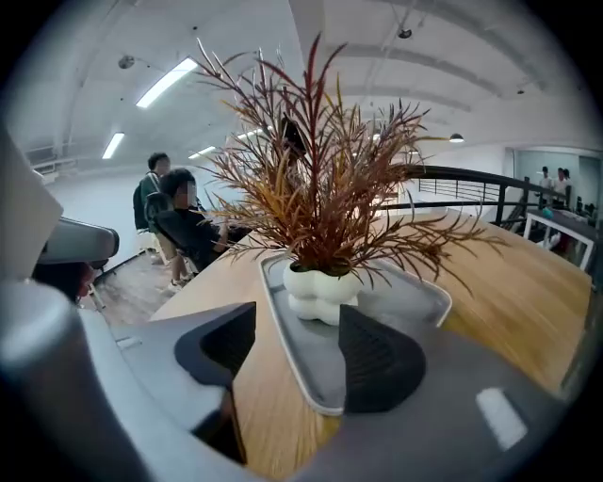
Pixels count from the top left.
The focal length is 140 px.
**Given 200 mm, is pixel <334, 290> nearer the camera than that? True or false?**
True.

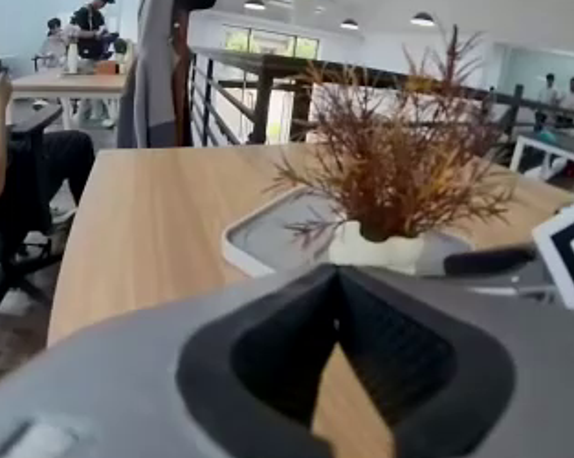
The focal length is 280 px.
**Given 600 mm, is pixel <275, 149> nearer the camera than that? True or false?**
False.

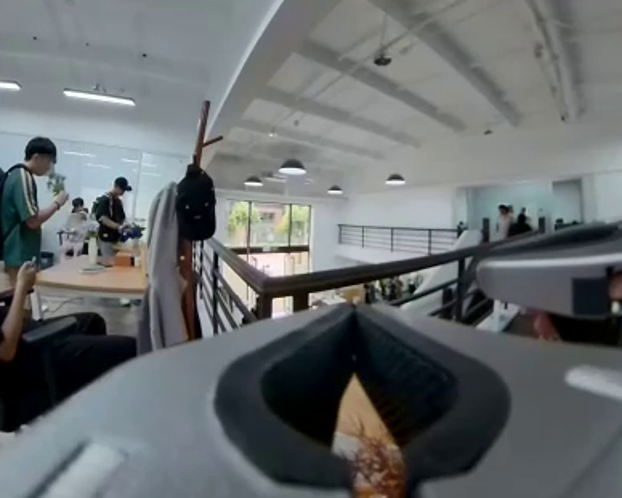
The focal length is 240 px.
**Given 790 mm, is pixel <457, 305> nearer the camera than that? True or false?**
False.

